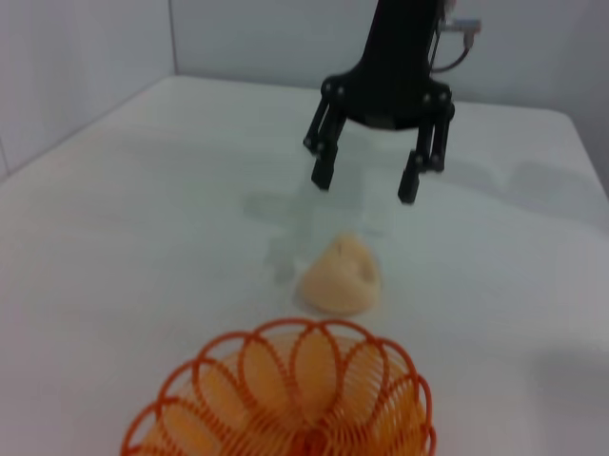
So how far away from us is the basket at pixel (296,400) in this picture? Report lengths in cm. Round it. The depth is 32 cm.
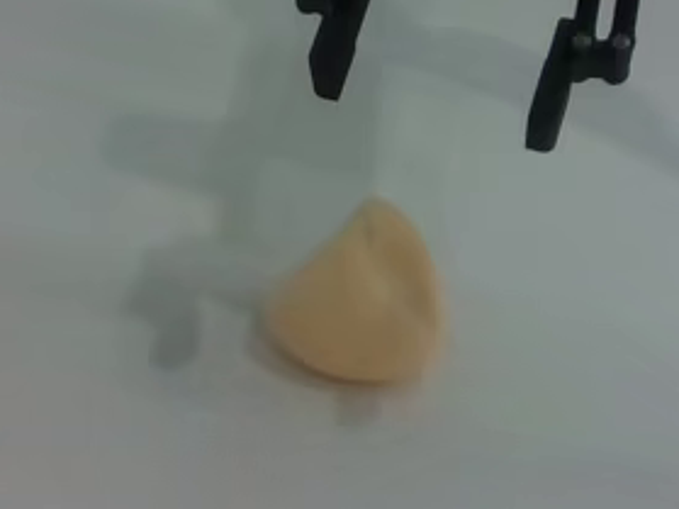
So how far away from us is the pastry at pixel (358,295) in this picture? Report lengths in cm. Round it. The depth is 46 cm.
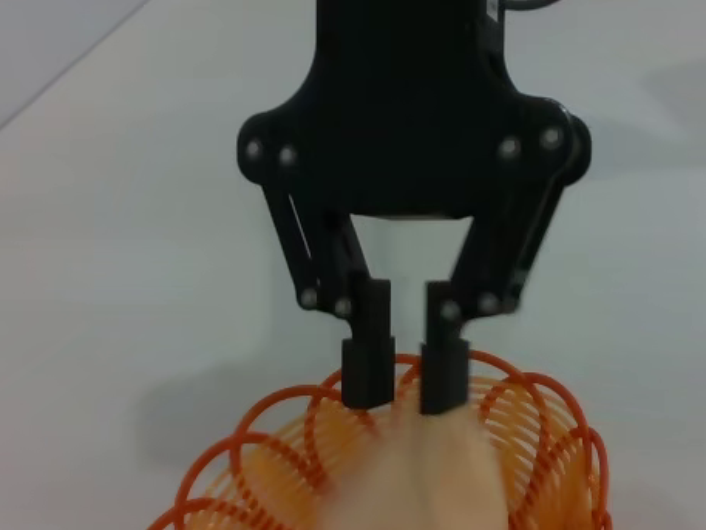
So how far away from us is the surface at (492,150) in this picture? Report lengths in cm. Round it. The depth is 20 cm.
